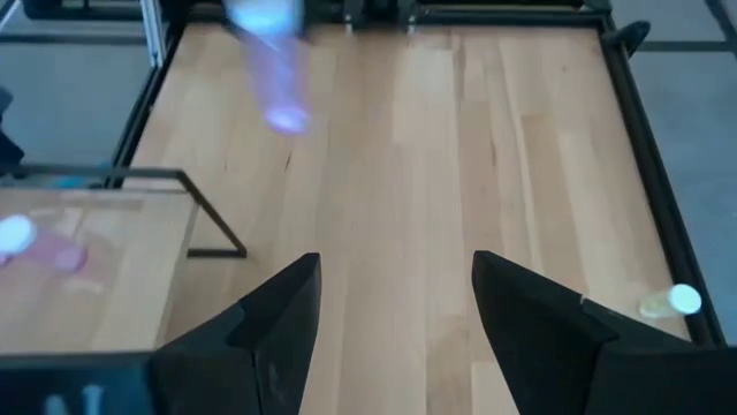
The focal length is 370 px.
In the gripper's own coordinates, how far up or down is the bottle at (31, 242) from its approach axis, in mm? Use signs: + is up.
-65
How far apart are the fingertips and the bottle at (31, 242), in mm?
299
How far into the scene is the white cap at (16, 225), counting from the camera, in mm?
268
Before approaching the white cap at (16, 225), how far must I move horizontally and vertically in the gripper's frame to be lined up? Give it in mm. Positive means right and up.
[-265, -53]
